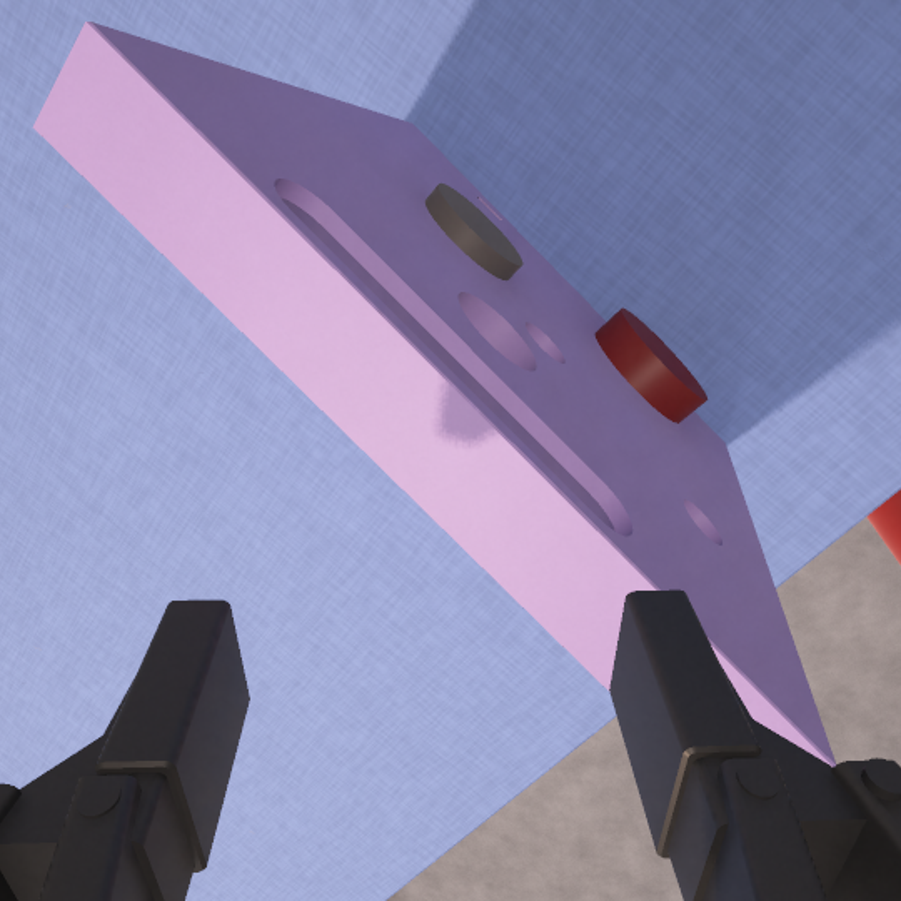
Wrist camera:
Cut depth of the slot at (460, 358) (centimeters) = 0.5
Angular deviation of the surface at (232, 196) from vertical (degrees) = 90
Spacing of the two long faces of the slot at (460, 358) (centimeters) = 2.0
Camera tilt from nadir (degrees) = 25
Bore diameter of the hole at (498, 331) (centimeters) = 3.0
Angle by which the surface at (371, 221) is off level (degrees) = 90
